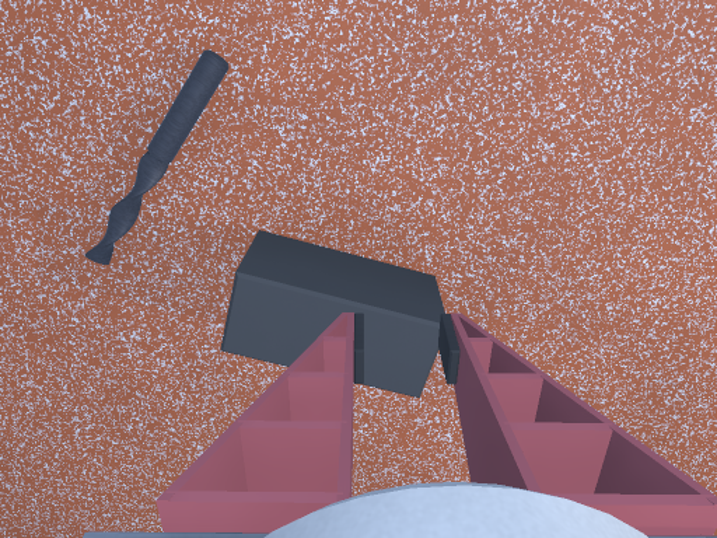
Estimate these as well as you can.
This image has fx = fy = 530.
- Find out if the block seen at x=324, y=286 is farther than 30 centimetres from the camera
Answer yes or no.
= No
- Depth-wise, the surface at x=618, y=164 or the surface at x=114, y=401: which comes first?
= surface at x=618, y=164
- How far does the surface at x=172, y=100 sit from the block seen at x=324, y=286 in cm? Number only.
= 9.3
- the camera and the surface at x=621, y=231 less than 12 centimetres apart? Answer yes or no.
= No
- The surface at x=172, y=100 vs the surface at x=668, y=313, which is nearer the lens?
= surface at x=172, y=100
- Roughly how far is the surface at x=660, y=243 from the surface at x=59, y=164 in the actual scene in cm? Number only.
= 25.1
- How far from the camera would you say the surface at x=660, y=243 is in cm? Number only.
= 22.4
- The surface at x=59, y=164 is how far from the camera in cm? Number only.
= 21.5
